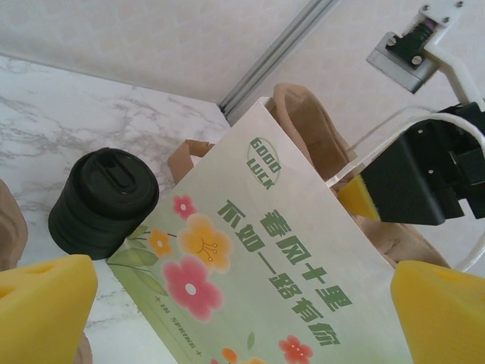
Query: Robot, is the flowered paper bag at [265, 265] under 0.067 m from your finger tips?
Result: No.
